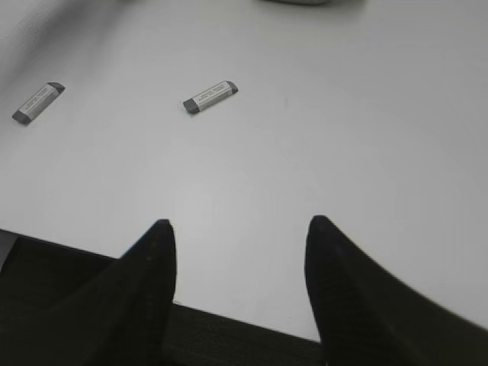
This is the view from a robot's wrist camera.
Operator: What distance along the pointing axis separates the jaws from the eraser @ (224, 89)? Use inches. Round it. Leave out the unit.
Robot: 12
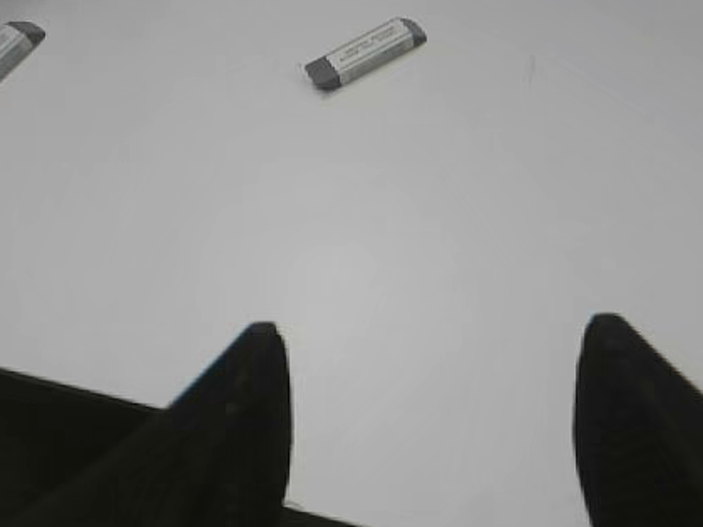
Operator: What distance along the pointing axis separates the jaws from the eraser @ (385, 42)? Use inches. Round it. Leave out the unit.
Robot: 12
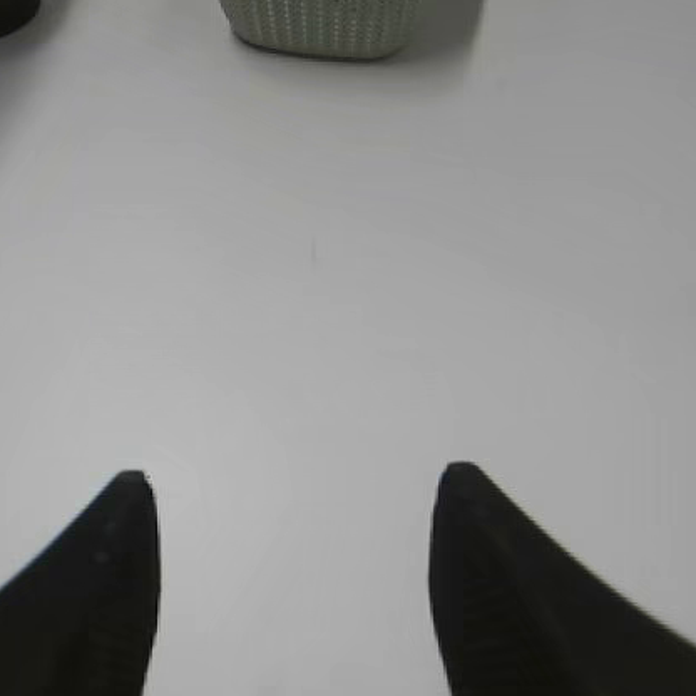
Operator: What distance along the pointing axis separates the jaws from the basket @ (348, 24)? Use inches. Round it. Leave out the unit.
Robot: 17
